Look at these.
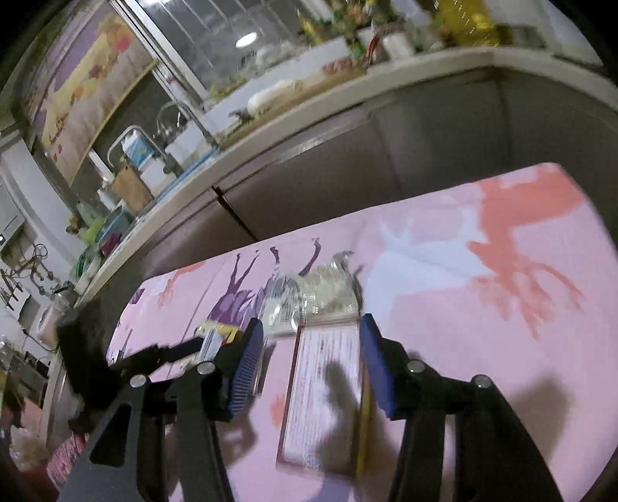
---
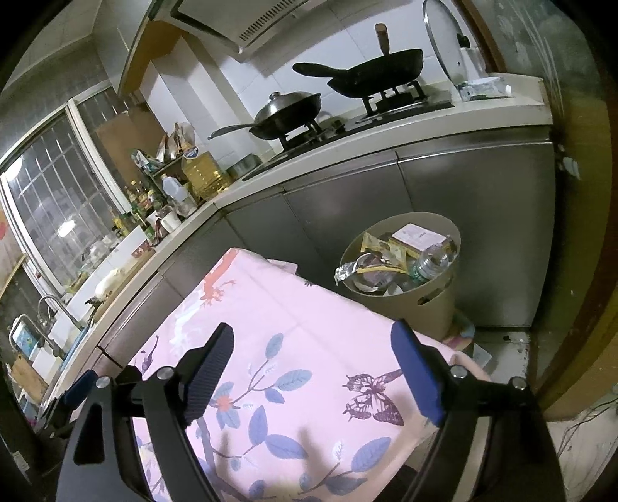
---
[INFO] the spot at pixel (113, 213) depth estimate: 100.7 centimetres
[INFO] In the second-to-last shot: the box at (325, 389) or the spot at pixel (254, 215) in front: The box at (325, 389)
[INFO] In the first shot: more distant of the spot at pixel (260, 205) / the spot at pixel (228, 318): The spot at pixel (260, 205)
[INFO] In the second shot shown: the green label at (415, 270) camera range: 30.6 centimetres
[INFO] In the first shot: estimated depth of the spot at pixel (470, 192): 20.8 centimetres
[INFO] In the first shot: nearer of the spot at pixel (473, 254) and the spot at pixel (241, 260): The spot at pixel (473, 254)
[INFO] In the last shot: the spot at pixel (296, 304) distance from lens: 34.0 centimetres
